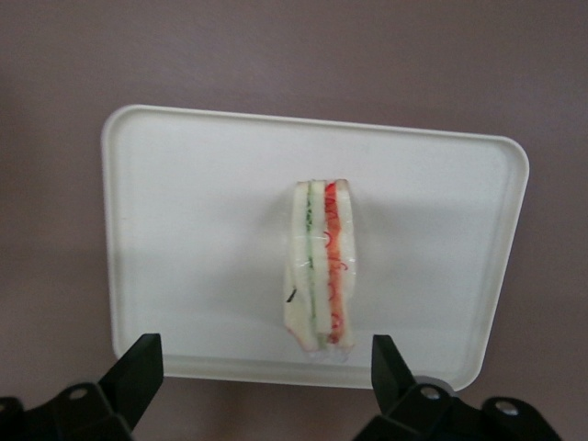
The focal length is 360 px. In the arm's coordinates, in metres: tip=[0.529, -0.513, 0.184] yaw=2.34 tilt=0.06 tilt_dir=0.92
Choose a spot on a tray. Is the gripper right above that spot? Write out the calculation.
Tray: pixel (185, 231)
Spot straight below the gripper: (280, 238)
Gap right in the picture ≈ -0.090 m
Gap up in the picture ≈ 0.008 m
Picture right, in the arm's axes = (cos(yaw), sin(yaw)) = (cos(2.34), sin(2.34)) = (-0.696, 0.718)
Picture up, in the arm's axes = (-sin(yaw), cos(yaw)) = (-0.718, -0.696)
Move = gap right × picture right + gap up × picture up = -0.090 × (-0.696, 0.718) + 0.008 × (-0.718, -0.696) = (0.057, -0.070) m
New position = tip + move = (0.529, -0.513) + (0.057, -0.070) = (0.586, -0.583) m
Distance to move = √(0.057² + (-0.070)²) = 0.090 m
Lined up (within 0.02 m)? 0.090 ≥ 0.02, so no
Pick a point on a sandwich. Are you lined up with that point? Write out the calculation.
Sandwich: pixel (322, 270)
Spot straight below the gripper: (280, 238)
Gap right in the picture ≈ 0.033 m
Gap up in the picture ≈ -0.007 m
Picture right, in the arm's axes = (cos(yaw), sin(yaw)) = (cos(2.34), sin(2.34)) = (-0.696, 0.718)
Picture up, in the arm's axes = (-sin(yaw), cos(yaw)) = (-0.718, -0.696)
Move = gap right × picture right + gap up × picture up = 0.033 × (-0.696, 0.718) + (-0.007) × (-0.718, -0.696) = (-0.018, 0.029) m
New position = tip + move = (0.529, -0.513) + (-0.018, 0.029) = (0.511, -0.484) m
Distance to move = √((-0.018)² + 0.029²) = 0.034 m
Lined up (within 0.02 m)? 0.034 ≥ 0.02, so no
